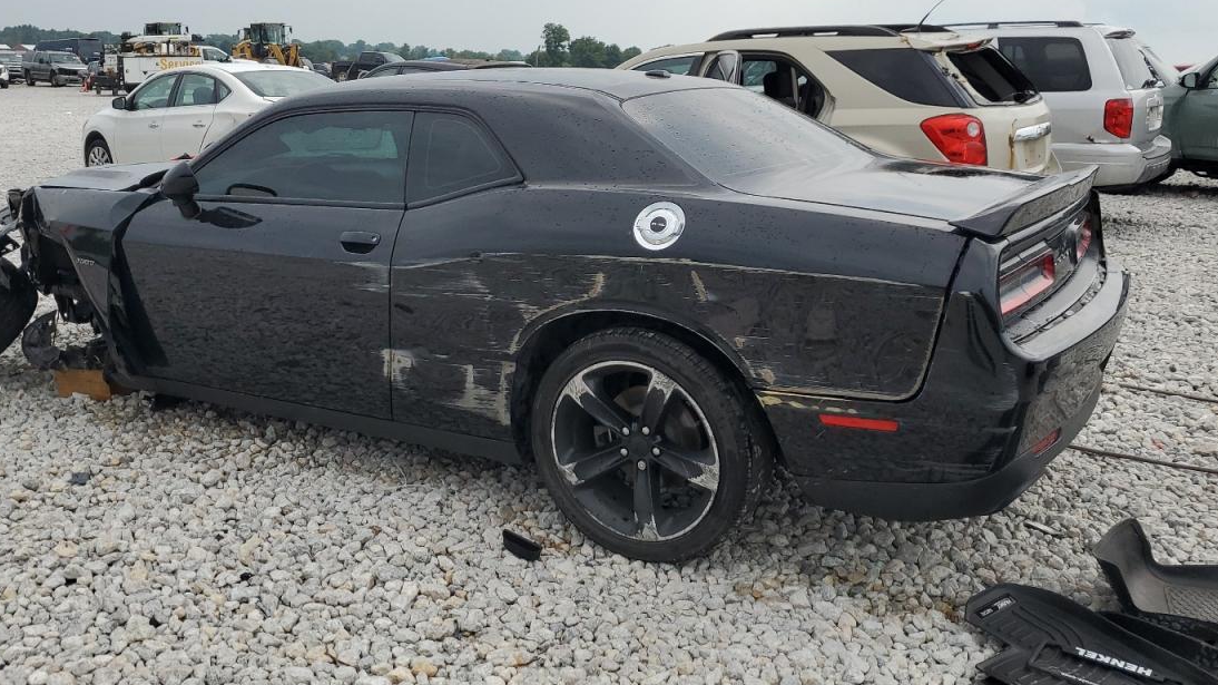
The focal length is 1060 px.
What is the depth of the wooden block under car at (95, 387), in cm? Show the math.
Endpoints: (55, 389), (128, 392)
Real size: about 35.7 cm
Size in the image = sqrt((128 - 55)^2 + (392 - 389)^2) = 73 px
Distance from the camera = focal length * real size / size in the image = 1060 * 35.7 / 73 = 518.4 cm
